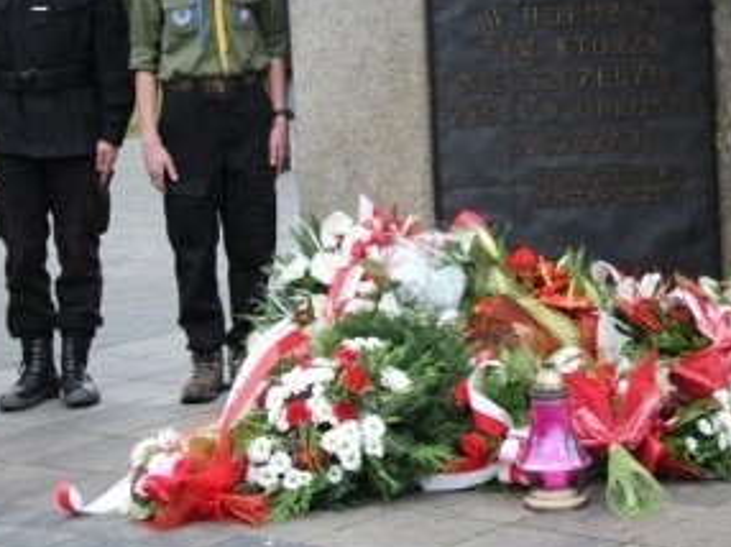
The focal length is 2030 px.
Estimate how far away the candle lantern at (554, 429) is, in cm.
542.6
